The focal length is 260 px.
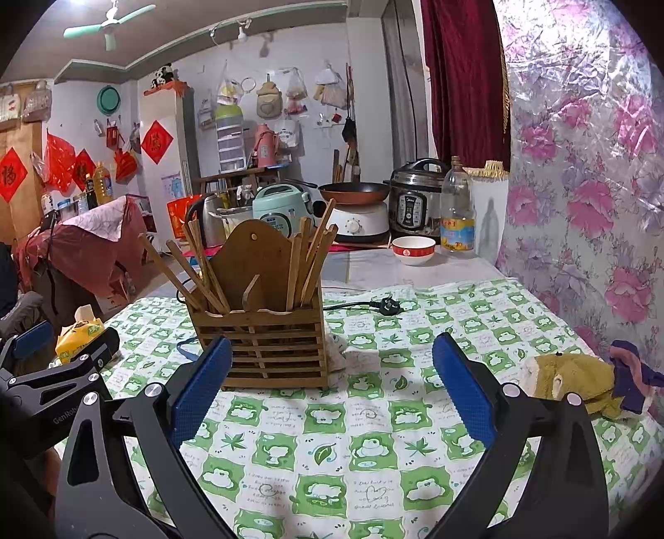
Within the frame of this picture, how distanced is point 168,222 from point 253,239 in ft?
8.34

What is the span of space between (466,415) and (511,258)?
0.67 meters

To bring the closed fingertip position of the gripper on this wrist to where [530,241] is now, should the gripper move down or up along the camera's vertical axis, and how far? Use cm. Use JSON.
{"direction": "up", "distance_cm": 9.4}

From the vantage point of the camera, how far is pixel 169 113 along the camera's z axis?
1.72 meters

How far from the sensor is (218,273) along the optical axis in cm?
28.8

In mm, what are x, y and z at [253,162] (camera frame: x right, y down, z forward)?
(-678, -888, 2010)

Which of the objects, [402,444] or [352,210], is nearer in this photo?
[402,444]

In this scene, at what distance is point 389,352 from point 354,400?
10.0 centimetres

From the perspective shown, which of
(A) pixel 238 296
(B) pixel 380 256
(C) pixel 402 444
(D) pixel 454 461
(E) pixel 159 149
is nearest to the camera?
(D) pixel 454 461

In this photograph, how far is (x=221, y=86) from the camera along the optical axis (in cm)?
191.7

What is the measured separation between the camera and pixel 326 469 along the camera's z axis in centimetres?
17.8

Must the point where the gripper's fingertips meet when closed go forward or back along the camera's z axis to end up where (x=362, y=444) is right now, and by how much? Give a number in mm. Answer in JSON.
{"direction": "forward", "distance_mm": 73}

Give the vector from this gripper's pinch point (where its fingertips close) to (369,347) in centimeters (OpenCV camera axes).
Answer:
(5.3, 8.2, 22.5)

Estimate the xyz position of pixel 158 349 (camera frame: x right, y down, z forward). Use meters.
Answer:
(-0.301, 0.146, 0.349)

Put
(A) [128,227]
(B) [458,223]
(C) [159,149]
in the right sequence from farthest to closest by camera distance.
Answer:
(C) [159,149], (A) [128,227], (B) [458,223]

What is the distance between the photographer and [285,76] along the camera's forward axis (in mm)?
1913

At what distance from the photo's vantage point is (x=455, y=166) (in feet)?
2.08

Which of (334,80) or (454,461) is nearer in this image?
(454,461)

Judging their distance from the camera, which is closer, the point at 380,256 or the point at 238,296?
the point at 238,296

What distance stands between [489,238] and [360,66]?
1938 millimetres

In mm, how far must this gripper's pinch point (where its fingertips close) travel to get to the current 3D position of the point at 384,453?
159

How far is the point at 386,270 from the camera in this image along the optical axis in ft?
2.15

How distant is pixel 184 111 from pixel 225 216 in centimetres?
192.4

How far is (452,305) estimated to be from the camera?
1.411ft

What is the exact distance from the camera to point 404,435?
0.20 meters

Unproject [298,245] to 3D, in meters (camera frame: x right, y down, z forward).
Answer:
(-0.026, -0.016, 0.195)

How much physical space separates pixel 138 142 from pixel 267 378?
3077mm
